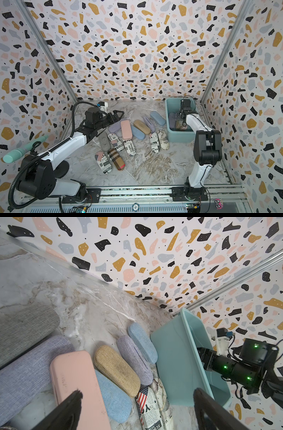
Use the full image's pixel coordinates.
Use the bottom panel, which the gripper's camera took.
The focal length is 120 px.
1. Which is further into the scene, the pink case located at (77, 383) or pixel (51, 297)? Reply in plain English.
That's pixel (51, 297).
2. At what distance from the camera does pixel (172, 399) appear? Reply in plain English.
40.0 cm or so.
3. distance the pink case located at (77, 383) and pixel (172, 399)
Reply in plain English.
About 32.6 cm.
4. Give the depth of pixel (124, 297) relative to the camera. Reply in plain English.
It's roughly 49.6 cm from the lens.
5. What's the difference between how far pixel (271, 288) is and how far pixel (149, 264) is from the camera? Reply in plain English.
Around 11.5 cm, I think.
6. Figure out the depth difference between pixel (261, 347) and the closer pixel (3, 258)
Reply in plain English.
It's 7.9 cm deeper.
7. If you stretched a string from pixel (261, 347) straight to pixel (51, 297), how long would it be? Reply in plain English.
My estimate is 55.2 cm.
